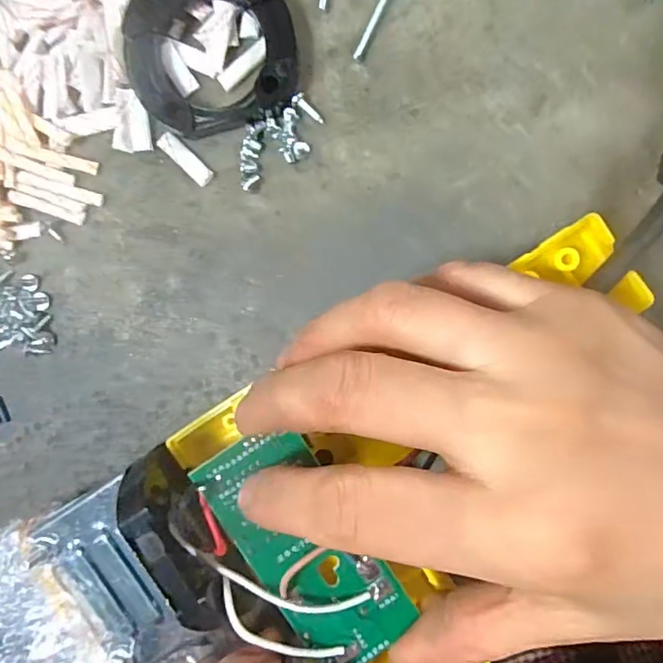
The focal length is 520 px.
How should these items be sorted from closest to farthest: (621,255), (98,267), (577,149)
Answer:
(621,255) < (577,149) < (98,267)

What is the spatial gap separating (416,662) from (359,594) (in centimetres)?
2.4

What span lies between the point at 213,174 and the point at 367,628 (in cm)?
15.9

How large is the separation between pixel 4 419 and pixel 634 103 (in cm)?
25.7

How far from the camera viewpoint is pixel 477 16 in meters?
0.18

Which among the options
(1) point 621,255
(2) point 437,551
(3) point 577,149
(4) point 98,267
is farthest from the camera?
(4) point 98,267

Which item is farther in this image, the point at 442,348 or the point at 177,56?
the point at 177,56

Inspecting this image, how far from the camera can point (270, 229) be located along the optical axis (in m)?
0.19

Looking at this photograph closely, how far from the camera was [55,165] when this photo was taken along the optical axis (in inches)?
7.59

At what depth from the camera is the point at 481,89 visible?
0.583ft

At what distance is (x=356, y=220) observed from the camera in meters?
0.18

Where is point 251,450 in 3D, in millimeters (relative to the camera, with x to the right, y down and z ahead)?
(-24, 35, 157)

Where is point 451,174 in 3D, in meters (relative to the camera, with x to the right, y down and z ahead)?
(0.042, -0.055, 0.181)

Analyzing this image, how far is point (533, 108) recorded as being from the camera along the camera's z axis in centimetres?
17.7

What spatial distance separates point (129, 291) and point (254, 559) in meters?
0.11

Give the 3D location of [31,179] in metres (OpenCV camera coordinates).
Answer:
(-0.110, -0.056, 0.192)

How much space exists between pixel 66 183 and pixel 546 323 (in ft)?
0.57

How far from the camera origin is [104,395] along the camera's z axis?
20.0 cm

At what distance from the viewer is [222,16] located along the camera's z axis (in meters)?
0.18

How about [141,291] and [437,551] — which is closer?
[437,551]

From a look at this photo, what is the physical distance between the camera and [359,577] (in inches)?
6.31

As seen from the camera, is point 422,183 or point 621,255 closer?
point 621,255
